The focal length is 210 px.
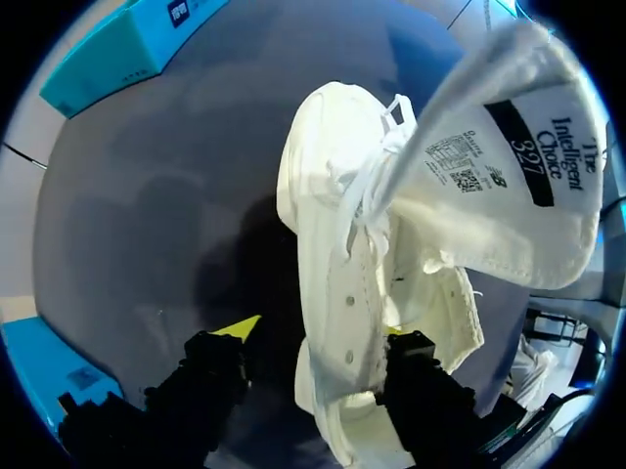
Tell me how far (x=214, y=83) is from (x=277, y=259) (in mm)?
212

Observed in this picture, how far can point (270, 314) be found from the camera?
0.156 m

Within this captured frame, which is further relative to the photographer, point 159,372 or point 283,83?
point 283,83

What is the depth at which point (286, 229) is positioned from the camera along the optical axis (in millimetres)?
164

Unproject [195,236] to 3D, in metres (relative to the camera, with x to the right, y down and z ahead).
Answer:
(-0.096, -0.002, 0.153)

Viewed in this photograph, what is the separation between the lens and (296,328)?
15.7 cm

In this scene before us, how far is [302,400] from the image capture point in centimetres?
14.3

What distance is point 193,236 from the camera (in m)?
0.153

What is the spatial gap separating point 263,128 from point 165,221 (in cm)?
12.3

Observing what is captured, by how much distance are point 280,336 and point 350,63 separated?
31.9cm

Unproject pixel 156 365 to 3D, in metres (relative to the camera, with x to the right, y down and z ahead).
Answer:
(-0.155, 0.127, 0.133)

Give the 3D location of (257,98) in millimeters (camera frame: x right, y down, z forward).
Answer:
(-55, -146, 172)

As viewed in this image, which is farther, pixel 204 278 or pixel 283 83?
pixel 283 83

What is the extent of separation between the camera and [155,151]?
153 millimetres

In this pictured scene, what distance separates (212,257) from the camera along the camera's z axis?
15.4 cm

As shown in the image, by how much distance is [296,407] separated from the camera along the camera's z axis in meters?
0.148

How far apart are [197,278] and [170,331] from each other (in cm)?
6.1

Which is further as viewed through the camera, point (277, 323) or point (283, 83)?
point (283, 83)

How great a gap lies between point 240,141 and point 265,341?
0.176 m

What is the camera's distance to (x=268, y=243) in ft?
0.528

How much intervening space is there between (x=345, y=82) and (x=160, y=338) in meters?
0.332
